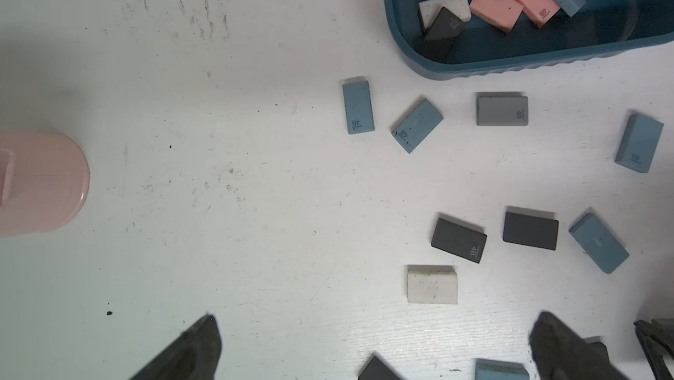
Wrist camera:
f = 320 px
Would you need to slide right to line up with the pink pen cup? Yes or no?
No

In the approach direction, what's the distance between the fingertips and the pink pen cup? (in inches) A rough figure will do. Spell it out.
Six inches

